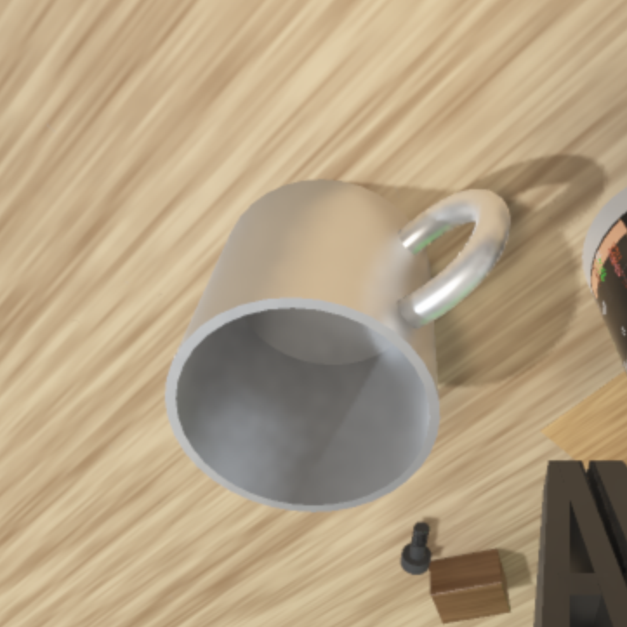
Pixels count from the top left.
Determine whether the mug located at (315, 370) or the block located at (469, 586) is closer to the gripper's fingertip.
The mug.
Estimate the distance between the camera and the bolt located at (417, 551).
35.0 cm.
Forward gap along the approach axis between gripper tips and point (256, 188)?
16.2 cm.
